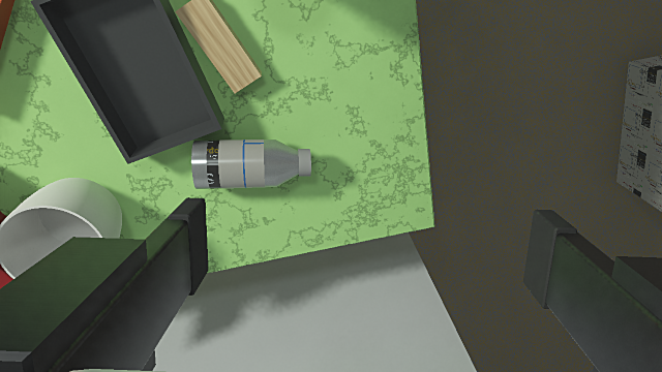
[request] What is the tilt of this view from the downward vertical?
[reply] 26 degrees.
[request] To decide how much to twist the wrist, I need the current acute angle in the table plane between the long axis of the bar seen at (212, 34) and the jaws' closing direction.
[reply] 57 degrees.
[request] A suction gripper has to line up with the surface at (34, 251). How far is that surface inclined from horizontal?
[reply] 85 degrees.
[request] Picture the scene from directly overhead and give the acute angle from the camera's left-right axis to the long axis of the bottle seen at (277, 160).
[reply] 1 degree.
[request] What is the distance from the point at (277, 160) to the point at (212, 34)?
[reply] 14 cm.
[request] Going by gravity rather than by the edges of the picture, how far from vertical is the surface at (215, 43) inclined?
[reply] 90 degrees.
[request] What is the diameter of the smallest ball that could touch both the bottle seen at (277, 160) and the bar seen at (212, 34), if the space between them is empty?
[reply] 5 cm.
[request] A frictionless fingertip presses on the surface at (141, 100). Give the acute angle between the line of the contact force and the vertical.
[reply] 0 degrees.
